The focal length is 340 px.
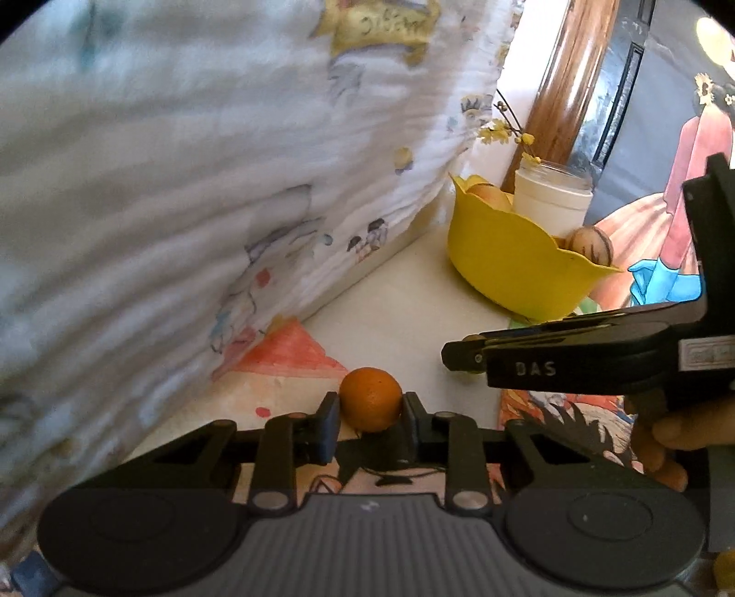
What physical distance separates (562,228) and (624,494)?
0.293m

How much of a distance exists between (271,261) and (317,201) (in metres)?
0.023

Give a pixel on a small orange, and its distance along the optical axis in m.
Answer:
[371, 398], 0.149 m

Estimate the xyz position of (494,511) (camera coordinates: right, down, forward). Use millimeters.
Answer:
(24, 38, 56)

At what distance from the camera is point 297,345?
0.634 feet

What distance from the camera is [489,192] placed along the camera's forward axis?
318mm

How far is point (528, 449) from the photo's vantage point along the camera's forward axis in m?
0.075

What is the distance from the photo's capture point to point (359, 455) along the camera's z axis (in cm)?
15.8

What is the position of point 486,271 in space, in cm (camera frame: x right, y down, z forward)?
(11.2, -4.6, 31.6)

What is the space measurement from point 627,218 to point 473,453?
29.12 inches

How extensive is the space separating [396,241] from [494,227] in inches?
3.88

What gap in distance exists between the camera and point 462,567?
0.041 metres

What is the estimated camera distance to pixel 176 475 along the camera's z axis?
0.201 feet

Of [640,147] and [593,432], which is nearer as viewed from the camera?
[593,432]

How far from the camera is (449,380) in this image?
225mm

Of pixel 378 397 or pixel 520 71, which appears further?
pixel 520 71

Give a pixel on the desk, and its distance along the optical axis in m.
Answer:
(403, 302), 0.286 m

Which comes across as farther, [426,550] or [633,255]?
[633,255]

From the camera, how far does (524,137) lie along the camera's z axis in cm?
28.9
